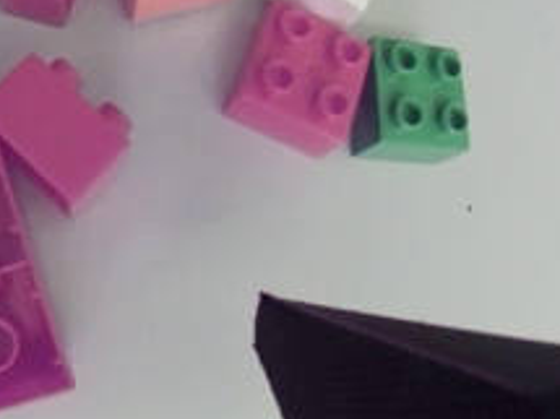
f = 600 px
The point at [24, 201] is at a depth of 145 mm.
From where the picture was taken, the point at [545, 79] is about 212 mm away.
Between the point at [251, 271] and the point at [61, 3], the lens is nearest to the point at [61, 3].
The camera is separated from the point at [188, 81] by 164 mm.
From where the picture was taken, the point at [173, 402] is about 151 mm away.
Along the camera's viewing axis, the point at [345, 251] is 173 mm out.
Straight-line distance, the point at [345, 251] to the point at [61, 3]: 105 mm.
